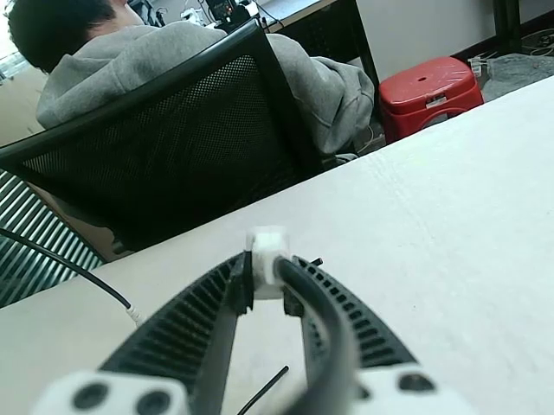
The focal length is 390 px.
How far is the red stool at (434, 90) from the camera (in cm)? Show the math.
Actual size ≈ 22.7 cm
Edge pixels: (381, 114), (473, 74)
Size in the image = √((473 - 381)² + (114 - 74)²) = 100 px
Depth = focal length × actual size / size in the image = 390 × 22.7 / 100 = 88.5 cm
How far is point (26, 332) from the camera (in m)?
0.502
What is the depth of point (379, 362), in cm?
8.4
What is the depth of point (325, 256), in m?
0.372
